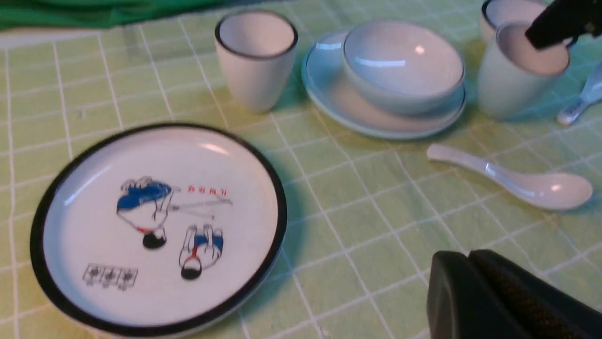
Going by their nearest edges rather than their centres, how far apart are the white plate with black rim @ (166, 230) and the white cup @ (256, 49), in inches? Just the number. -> 1.7
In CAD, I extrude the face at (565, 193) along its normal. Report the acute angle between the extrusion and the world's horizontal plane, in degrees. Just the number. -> 72
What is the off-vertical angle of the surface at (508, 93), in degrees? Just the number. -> 16
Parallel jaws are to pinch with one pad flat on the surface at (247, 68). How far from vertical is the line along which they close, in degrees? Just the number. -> 84
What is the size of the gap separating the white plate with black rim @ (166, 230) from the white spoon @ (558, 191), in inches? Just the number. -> 6.3
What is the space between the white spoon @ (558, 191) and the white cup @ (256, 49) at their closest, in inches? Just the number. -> 5.9
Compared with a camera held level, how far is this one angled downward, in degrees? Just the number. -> 50
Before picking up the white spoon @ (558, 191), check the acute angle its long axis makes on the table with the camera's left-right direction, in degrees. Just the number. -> 16
